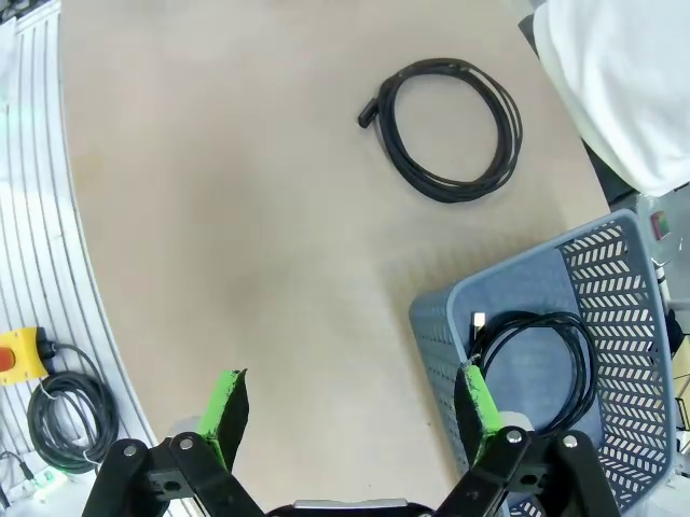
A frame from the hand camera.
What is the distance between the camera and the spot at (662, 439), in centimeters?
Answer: 29.1
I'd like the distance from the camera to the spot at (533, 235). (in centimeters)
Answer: 40.5
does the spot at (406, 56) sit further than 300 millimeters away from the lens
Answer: Yes.
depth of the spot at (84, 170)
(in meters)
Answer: 0.347
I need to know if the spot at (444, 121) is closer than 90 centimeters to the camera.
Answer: Yes.
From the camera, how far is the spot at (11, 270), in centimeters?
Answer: 44.8
